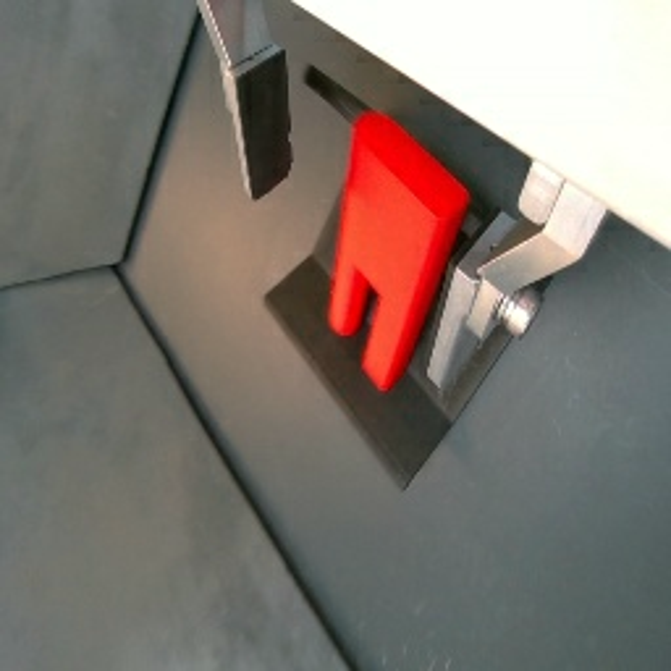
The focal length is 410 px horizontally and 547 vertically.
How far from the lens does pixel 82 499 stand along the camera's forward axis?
12.53 inches

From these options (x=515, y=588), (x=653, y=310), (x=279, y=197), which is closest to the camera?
(x=653, y=310)

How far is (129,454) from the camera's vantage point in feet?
1.082

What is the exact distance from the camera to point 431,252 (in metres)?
0.161

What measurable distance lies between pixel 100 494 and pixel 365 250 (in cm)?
26.5

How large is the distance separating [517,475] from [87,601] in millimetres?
298

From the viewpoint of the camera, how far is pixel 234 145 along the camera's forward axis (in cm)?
30.6

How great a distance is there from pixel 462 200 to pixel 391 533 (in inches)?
6.74

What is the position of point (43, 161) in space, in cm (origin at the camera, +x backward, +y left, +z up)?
(-34.4, 24.1, 11.1)

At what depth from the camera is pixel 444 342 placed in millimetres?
121

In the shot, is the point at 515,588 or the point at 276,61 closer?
the point at 276,61

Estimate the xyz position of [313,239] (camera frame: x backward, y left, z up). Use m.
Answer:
(-0.275, 0.010, 0.048)

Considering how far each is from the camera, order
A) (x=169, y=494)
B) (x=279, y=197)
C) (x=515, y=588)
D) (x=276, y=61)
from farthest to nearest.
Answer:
(x=169, y=494) > (x=279, y=197) > (x=515, y=588) > (x=276, y=61)

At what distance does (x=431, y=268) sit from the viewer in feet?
0.550

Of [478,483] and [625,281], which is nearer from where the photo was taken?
[625,281]

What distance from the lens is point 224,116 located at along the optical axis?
1.014ft

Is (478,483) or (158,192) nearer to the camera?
(478,483)

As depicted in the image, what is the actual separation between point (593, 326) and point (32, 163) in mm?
420

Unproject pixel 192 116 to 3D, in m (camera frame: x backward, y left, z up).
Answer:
(-0.327, 0.109, 0.132)

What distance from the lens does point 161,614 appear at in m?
0.289

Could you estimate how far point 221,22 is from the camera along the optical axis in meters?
0.124

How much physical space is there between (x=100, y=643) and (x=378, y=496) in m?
0.210

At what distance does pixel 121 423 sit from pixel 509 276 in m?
0.331
